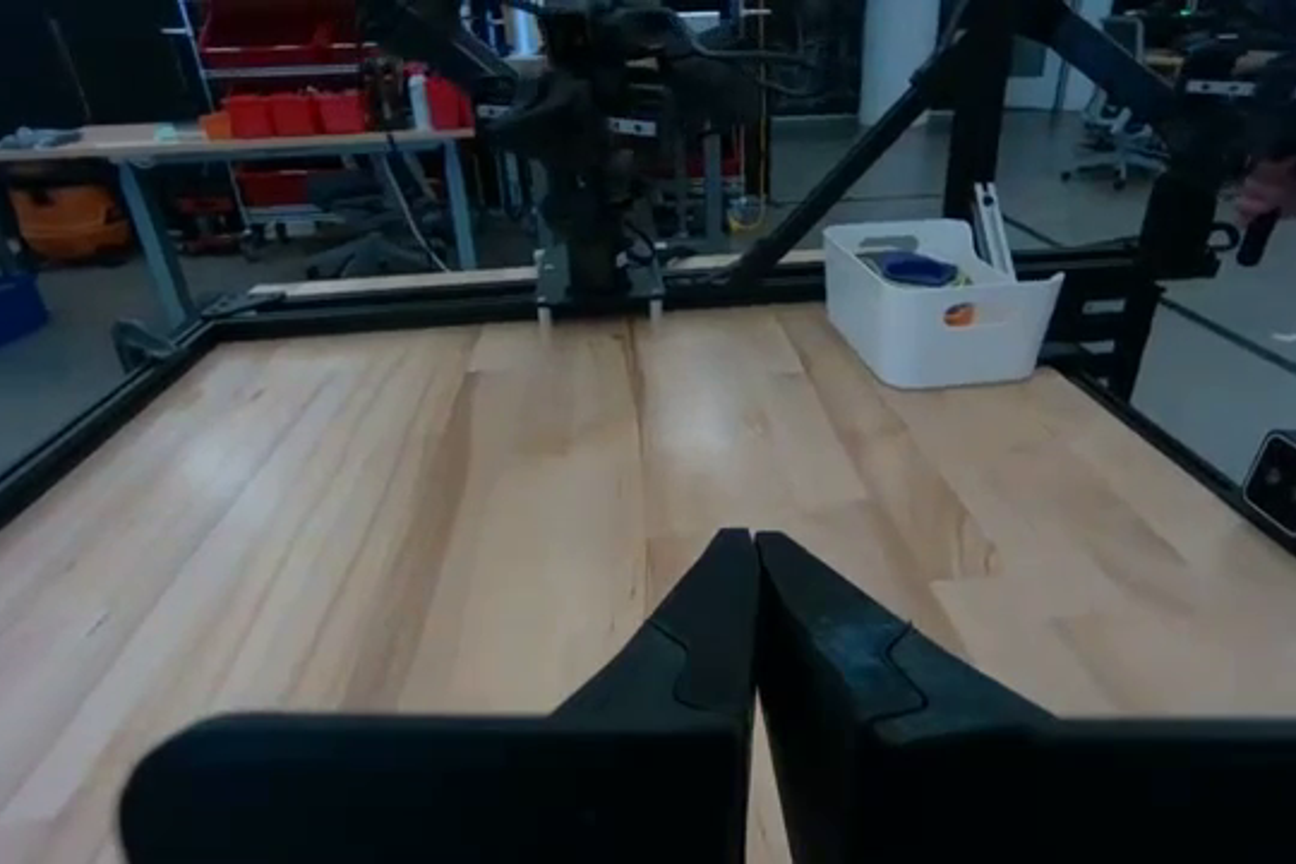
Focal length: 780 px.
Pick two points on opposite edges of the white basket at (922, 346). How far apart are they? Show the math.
Physical span ≈ 19.0 cm
Edge pixels: (830, 309), (1057, 297)
Apparent span = √((1057 - 830)² + (309 - 297)²) = 227 px
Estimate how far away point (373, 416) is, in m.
0.582
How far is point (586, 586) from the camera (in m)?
0.402
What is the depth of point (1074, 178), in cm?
506.8
